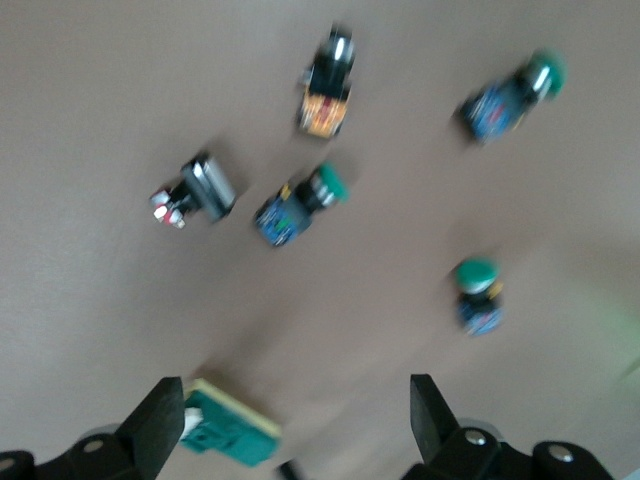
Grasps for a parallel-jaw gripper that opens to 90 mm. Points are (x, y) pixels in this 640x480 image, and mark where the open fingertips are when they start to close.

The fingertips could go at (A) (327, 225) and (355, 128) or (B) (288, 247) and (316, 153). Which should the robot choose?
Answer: B

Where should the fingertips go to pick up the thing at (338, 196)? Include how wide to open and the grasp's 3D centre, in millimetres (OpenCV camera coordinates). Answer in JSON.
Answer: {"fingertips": [[276, 175], [318, 223]], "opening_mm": 59, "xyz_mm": [-22, -36, 343]}

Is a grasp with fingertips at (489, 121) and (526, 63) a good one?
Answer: No

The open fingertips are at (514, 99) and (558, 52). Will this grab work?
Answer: No

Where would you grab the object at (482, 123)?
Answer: [[481, 71], [505, 134]]

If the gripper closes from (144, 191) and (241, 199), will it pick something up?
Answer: Yes

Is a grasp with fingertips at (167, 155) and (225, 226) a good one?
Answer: Yes

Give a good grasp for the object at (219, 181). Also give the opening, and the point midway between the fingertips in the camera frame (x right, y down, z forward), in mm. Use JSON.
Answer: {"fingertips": [[166, 144], [228, 231]], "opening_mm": 88, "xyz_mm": [-104, -43, 325]}

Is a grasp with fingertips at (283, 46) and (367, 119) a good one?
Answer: Yes

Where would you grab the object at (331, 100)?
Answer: [[289, 76], [359, 89]]

